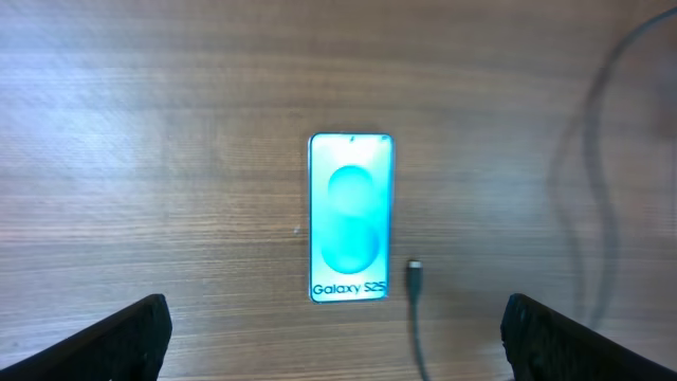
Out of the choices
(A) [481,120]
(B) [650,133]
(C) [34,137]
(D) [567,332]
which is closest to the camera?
(D) [567,332]

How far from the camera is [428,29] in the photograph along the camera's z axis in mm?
288

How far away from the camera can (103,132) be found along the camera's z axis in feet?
0.842

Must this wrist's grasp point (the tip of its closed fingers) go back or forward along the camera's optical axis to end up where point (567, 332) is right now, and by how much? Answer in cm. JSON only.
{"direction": "back", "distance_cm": 2.5}

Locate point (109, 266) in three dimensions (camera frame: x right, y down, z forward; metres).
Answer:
(-0.182, 0.059, 0.270)

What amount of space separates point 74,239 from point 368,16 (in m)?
0.292

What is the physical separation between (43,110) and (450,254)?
34.8 centimetres

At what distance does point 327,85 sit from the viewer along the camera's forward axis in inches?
11.02

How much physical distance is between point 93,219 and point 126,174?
44mm

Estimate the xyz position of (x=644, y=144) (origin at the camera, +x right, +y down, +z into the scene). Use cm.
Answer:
(30.7, -4.8, 34.0)

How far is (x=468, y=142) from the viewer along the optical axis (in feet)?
1.008

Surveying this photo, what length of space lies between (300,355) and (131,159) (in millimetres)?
218

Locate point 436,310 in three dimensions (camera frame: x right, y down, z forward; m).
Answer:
(0.093, 0.113, 0.325)

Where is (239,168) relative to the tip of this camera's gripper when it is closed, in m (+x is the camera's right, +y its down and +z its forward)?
(-0.079, -0.052, 0.182)

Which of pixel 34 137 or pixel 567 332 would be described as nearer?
pixel 567 332

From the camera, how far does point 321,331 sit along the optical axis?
308 mm

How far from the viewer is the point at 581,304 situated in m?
0.354

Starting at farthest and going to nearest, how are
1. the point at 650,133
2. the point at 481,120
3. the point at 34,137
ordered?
the point at 650,133, the point at 481,120, the point at 34,137

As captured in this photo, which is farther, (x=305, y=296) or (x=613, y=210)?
(x=613, y=210)

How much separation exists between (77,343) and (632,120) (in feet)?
1.457

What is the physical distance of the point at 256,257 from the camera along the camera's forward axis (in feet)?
0.948

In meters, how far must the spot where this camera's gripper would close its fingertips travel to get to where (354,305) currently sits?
0.226

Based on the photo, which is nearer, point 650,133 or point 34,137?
point 34,137

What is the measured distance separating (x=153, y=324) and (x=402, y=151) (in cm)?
24.4

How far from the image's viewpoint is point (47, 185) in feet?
0.836

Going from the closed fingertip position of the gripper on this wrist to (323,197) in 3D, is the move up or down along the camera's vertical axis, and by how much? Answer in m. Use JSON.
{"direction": "up", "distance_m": 0.029}

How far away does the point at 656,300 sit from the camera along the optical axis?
370 millimetres
